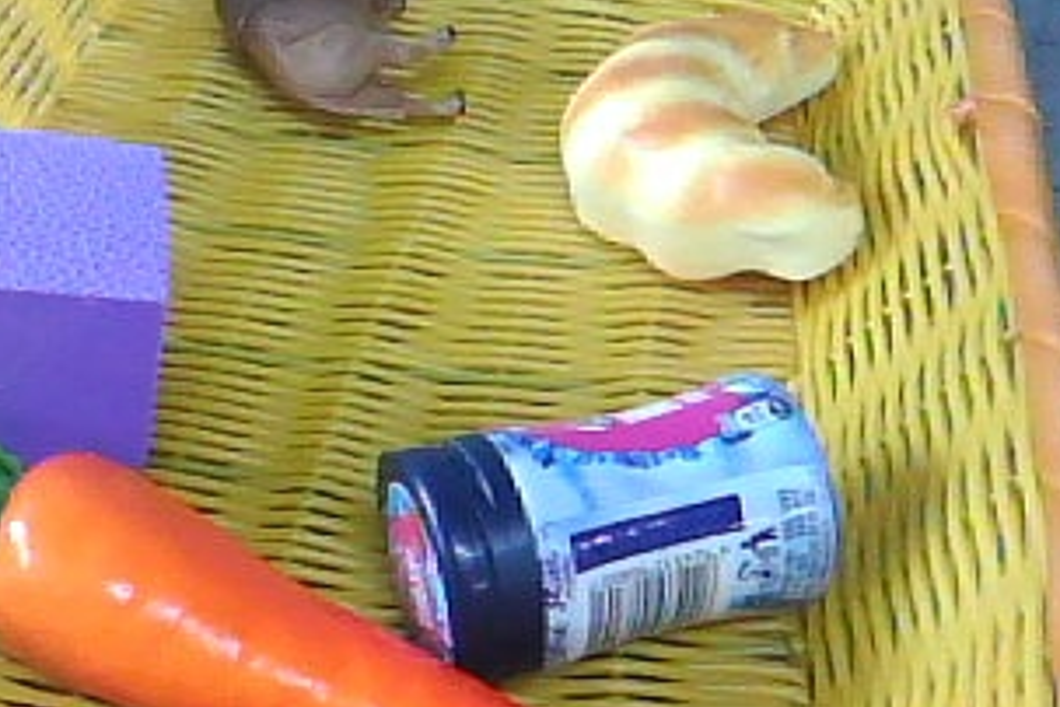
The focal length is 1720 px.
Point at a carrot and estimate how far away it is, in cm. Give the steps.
Pixel: (138, 600)
Edges: (119, 702), (217, 525)
Size in the image = sqrt((217 - 119)**2 + (702 - 525)**2) = 202 px
Physical size ~ 3.8 cm
Depth = focal length * physical size / size in the image = 1720 * 3.8 / 202 = 32.4 cm
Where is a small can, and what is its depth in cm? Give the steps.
Pixel: (547, 544)
Edges: (397, 575), (831, 479)
Size in the image = sqrt((831 - 397)**2 + (575 - 479)**2) = 444 px
Physical size ~ 8.4 cm
Depth = focal length * physical size / size in the image = 1720 * 8.4 / 444 = 32.5 cm
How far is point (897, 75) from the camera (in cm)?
45.6
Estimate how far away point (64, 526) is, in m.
0.32
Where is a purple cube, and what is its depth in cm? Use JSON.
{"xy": [12, 264], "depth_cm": 33.8}
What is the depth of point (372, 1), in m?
0.51
